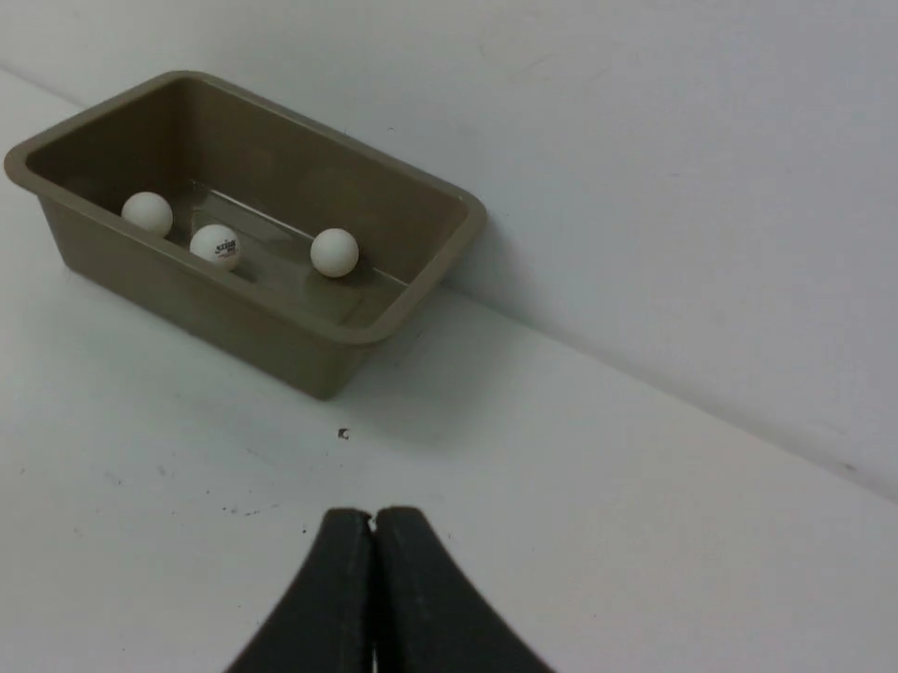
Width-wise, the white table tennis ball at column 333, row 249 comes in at 3.9 cm.
